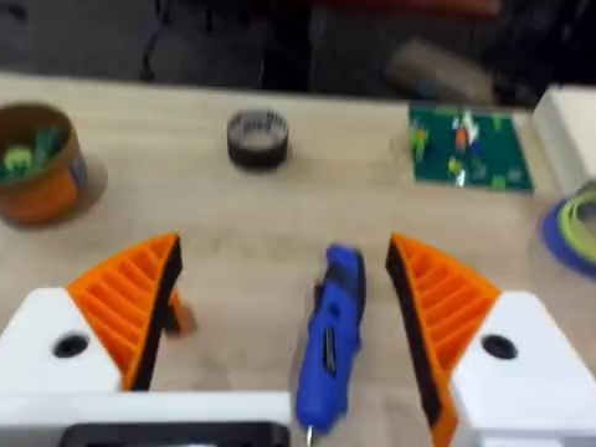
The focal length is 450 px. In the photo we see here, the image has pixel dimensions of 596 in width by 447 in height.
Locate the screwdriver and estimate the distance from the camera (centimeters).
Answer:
[332,335], 44.7 centimeters

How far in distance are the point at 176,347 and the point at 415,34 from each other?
2.225 meters

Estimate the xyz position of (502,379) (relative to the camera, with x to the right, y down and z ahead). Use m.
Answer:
(0.049, 0.038, 0.113)

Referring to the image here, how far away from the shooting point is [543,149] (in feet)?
2.253

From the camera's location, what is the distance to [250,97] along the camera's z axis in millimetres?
724

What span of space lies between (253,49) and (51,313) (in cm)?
215.6

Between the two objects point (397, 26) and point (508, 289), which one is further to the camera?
point (397, 26)

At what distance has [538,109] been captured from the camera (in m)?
0.720

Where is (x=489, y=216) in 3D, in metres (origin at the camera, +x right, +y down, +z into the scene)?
(0.248, -0.009, 0.605)

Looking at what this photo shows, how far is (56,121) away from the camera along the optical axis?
545mm

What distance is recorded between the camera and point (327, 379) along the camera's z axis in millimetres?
422

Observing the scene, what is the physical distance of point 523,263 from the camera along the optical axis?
1.852 feet

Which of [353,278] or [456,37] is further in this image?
[456,37]

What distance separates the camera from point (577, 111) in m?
0.667

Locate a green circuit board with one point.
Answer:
(463, 147)

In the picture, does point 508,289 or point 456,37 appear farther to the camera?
point 456,37

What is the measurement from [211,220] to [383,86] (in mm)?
1615

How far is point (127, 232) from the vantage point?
55.1cm
